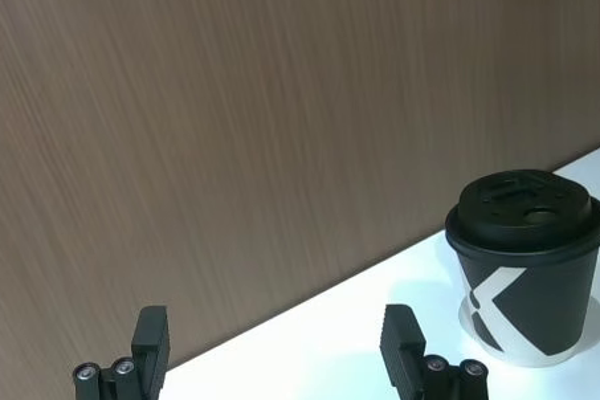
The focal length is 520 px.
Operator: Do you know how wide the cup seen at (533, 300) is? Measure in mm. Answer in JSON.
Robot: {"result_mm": 83}
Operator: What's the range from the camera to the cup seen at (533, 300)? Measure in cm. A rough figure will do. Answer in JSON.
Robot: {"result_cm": 30}
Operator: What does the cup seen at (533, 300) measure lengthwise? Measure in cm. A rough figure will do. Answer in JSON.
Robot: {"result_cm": 12}
